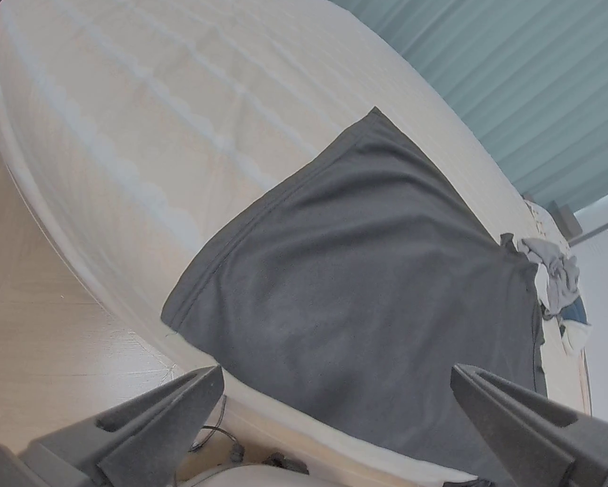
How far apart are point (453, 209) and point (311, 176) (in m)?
0.28

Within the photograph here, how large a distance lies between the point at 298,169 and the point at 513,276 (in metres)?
0.50

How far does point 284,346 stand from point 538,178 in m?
2.01

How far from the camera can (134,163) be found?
0.15 metres

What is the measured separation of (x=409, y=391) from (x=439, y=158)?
482 mm

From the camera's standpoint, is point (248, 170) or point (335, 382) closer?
point (335, 382)

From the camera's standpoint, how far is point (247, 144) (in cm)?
20.5

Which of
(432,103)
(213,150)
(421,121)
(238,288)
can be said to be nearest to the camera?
(238,288)

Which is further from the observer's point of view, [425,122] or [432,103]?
[432,103]

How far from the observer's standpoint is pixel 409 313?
204 millimetres

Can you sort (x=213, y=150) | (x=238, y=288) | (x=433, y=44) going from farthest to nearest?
(x=433, y=44)
(x=213, y=150)
(x=238, y=288)

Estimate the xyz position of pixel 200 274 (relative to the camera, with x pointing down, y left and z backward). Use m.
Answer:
(0.019, 0.064, -0.148)

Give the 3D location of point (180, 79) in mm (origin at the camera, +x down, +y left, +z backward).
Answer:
(-157, 122, -201)

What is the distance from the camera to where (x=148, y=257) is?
150mm

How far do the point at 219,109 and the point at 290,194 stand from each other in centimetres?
10.8

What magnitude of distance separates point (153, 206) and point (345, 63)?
50.6cm

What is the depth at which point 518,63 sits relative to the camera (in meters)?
0.90

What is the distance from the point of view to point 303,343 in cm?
15.5

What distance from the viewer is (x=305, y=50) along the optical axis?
0.38 meters

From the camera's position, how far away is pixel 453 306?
0.24m

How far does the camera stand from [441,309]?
0.23m

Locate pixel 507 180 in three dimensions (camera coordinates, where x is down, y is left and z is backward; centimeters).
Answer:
(-35.9, -109.9, -105.3)
